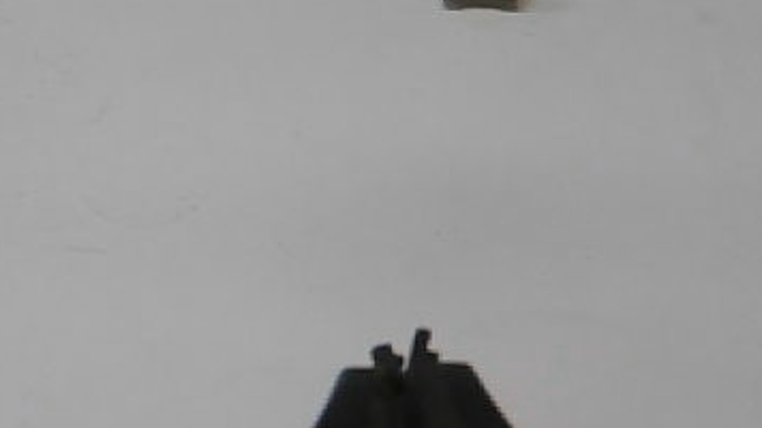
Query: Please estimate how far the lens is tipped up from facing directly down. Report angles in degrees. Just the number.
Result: 35
